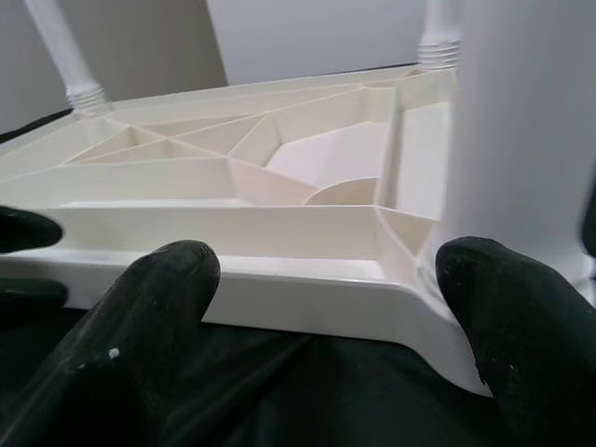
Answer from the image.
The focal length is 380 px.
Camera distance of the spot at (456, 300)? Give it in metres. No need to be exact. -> about 0.09 m
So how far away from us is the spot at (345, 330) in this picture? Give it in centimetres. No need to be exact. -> about 15 cm
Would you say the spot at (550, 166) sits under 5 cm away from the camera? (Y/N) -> N
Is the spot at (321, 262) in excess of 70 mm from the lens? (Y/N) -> Y
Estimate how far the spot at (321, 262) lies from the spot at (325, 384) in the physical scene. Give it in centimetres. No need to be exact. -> about 5 cm
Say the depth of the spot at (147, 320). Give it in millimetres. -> about 63 mm
